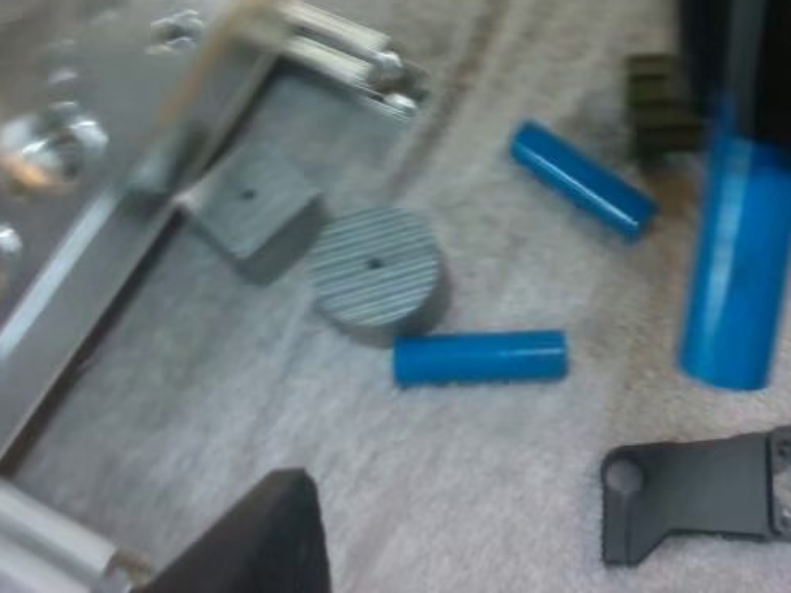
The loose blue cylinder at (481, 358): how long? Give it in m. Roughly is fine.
Best guess, 0.06 m.
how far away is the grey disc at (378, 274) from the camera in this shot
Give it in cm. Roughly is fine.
36 cm.
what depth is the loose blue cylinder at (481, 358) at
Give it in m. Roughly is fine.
About 0.36 m.
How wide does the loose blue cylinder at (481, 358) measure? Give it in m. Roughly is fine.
0.02 m, roughly.
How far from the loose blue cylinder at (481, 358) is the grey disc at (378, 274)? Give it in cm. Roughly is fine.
Approximately 5 cm.
